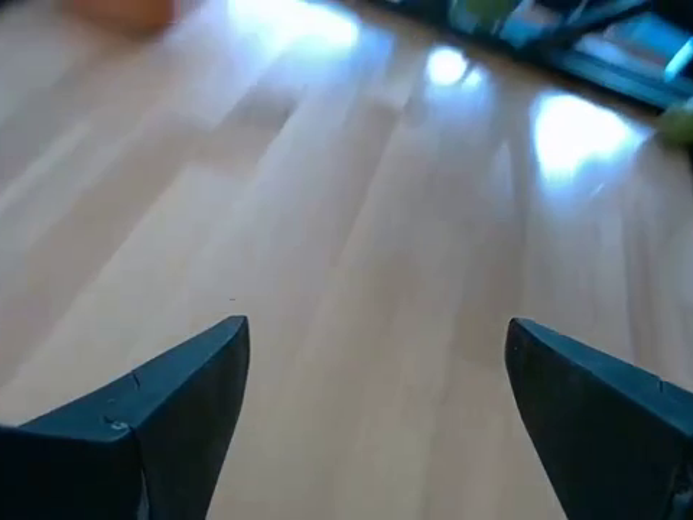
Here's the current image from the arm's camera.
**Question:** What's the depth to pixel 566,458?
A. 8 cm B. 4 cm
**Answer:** A

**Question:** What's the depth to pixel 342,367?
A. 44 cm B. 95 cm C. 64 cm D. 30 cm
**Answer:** D

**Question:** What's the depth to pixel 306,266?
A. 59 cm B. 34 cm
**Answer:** B

